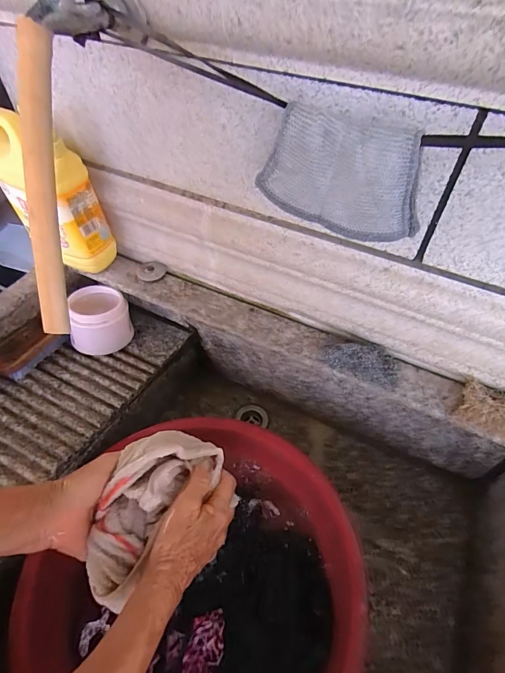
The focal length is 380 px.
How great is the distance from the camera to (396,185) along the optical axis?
11.57 inches

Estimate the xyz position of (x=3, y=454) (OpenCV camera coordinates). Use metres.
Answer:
(-0.318, 0.150, 0.480)

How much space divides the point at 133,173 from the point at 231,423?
370 millimetres

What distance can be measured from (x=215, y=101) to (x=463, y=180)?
254 mm

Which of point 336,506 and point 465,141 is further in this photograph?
point 336,506

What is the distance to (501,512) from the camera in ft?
1.629

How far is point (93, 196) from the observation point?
1.732 feet

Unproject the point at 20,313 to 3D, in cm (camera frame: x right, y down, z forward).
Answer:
(-37.2, -3.6, 60.1)

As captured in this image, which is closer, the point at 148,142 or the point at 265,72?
the point at 265,72

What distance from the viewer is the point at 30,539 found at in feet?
1.071

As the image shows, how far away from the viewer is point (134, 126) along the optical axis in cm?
46.4

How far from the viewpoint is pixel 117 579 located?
343 millimetres

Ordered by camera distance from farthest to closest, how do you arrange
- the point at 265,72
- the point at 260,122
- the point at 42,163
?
the point at 260,122
the point at 265,72
the point at 42,163

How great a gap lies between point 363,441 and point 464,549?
203mm

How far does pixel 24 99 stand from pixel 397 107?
303 mm

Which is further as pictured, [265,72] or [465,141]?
[265,72]

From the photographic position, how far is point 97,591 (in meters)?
0.341

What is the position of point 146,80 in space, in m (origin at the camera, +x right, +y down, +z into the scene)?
(-0.114, -0.278, 0.406)

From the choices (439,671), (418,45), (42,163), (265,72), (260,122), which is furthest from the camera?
(439,671)

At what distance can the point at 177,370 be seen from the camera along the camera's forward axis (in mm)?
671

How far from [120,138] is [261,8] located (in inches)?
10.21

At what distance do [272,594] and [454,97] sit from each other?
1.770 feet

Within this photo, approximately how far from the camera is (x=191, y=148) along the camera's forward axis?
447 millimetres
